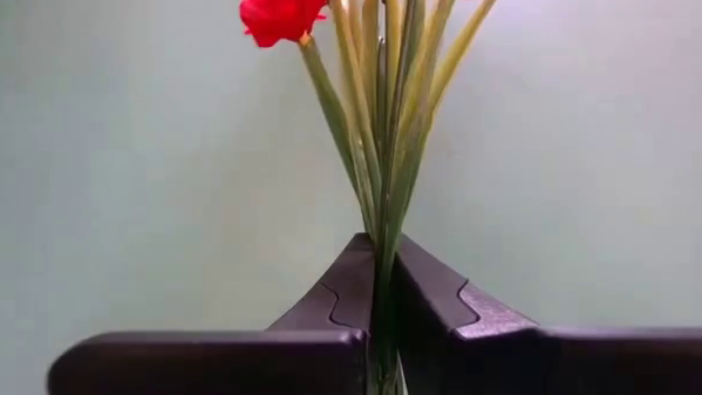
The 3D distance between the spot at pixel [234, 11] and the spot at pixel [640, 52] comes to 10.3 in.
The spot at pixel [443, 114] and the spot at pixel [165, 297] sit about 7.5 in from each other.
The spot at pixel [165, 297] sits 8.2 in from the camera.
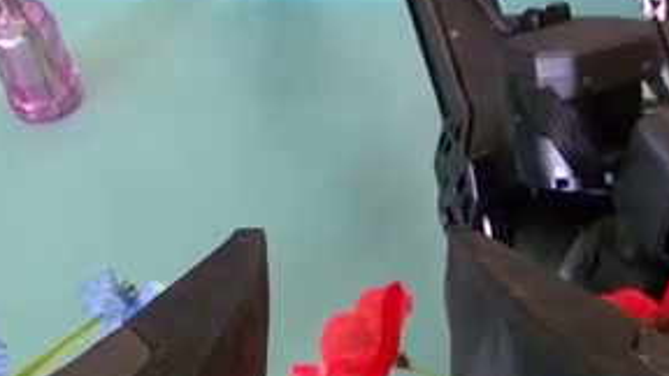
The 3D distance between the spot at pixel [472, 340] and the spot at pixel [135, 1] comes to 28.0 in.
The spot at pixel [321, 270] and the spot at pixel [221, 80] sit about 8.6 in from each other.
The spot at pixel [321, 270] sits 21.9 in from the camera.
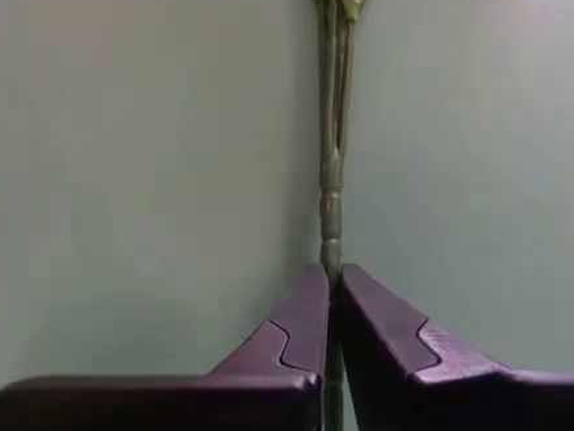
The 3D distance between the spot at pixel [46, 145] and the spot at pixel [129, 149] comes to 1.0 in.
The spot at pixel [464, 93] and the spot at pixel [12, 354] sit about 5.9 in from each other.
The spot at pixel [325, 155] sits 4.6 in from the camera.
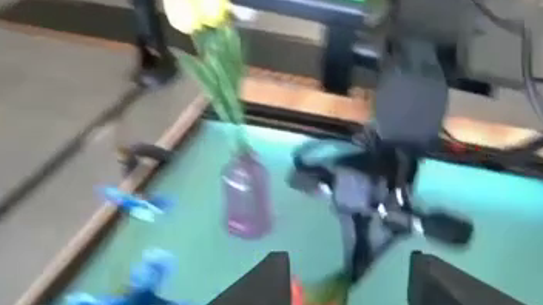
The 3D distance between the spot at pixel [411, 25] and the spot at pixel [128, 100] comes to 94.3 in.
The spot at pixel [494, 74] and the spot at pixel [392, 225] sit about 25.5 in from each other.
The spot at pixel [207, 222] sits 28.6 in from the camera.
